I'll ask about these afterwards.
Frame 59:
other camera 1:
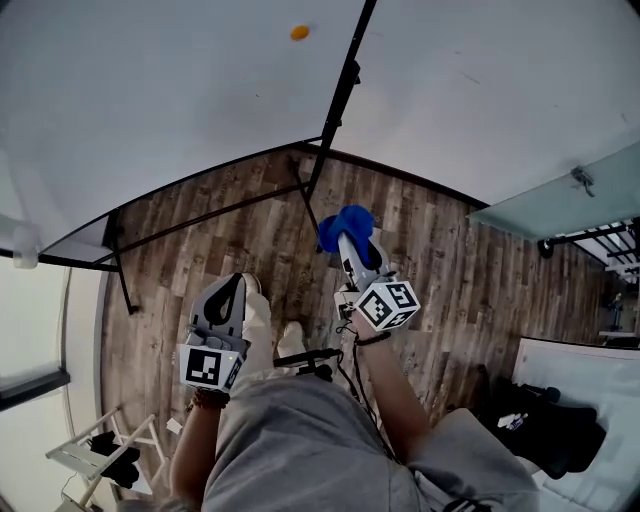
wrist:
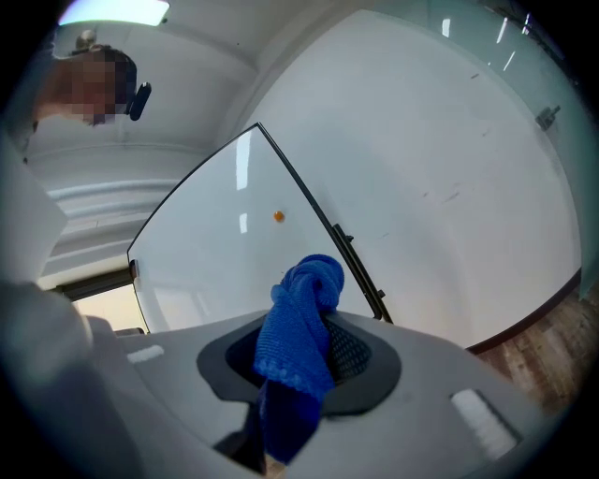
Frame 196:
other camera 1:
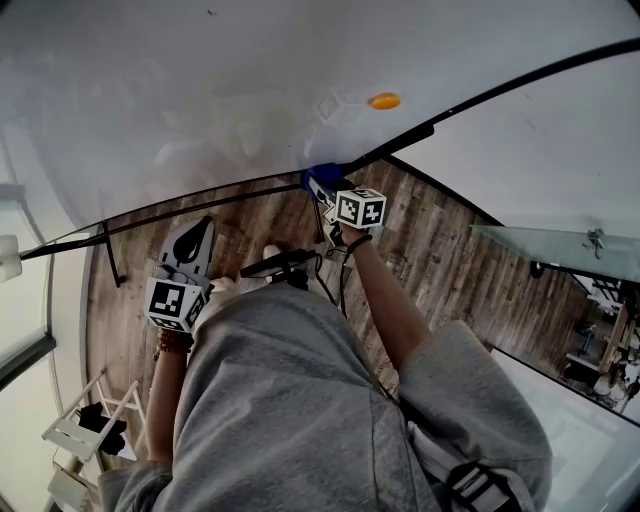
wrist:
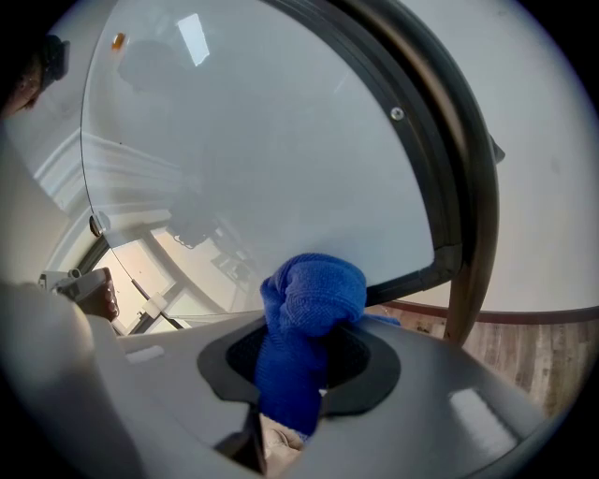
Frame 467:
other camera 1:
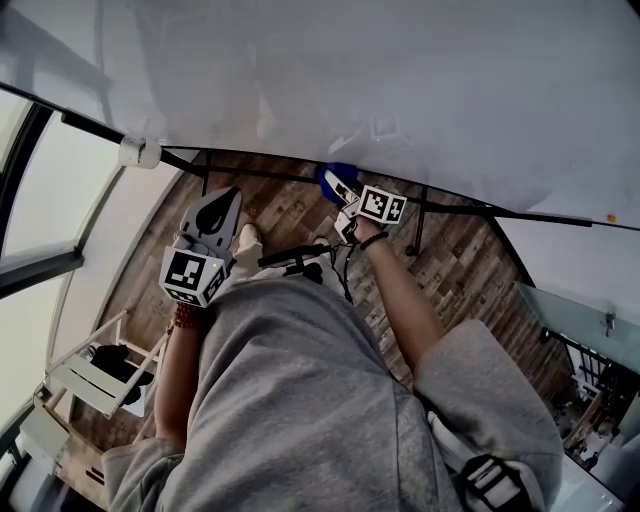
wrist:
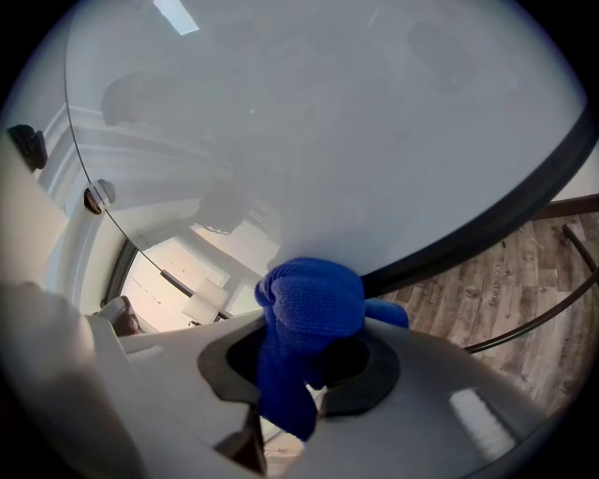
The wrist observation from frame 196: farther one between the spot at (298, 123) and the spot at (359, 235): The spot at (359, 235).
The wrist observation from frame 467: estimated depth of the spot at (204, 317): 36 centimetres.
